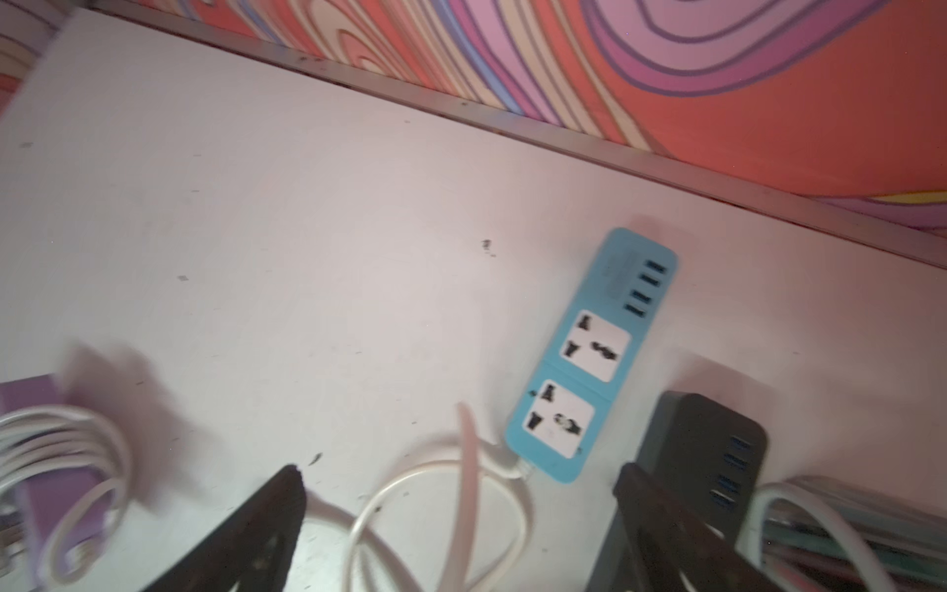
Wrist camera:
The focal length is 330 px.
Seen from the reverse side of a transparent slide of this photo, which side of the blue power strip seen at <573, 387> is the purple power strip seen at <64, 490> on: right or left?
right
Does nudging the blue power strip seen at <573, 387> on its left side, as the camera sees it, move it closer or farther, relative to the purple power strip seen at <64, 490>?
farther
